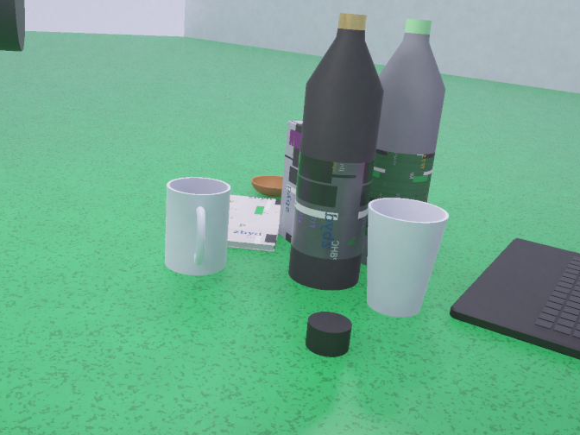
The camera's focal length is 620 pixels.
Length of the straight line joining the bottle located at [336, 162] and the cap located at [328, 334] in inches? Just the number.
Answer: 8
Where along the depth axis is the cup located at [401, 253], counting from the camera in inches? Just the number.
Answer: 26
Checking: how far is the cap located at [328, 334] from my camera right now in inches? Just the number.
Answer: 23
